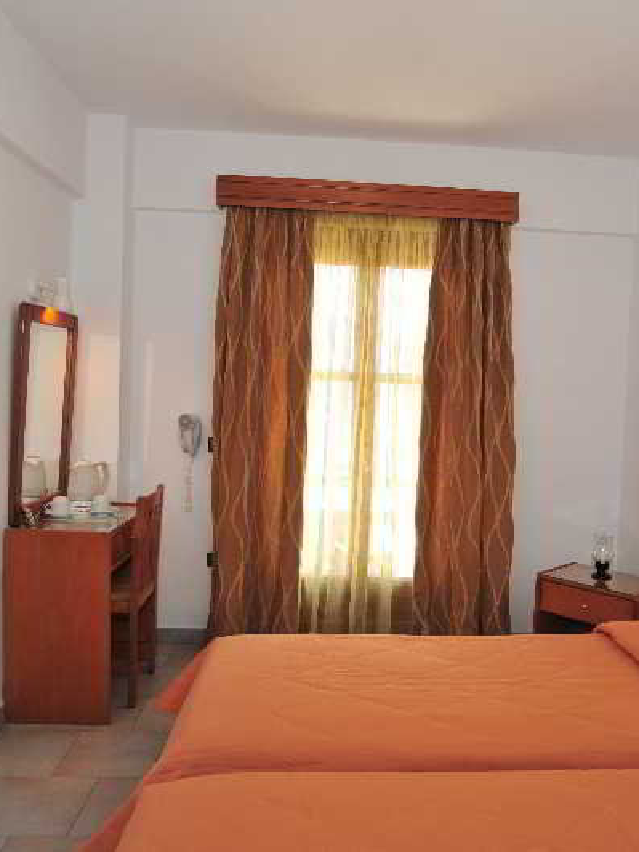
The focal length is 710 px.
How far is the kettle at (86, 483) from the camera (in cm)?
320.0
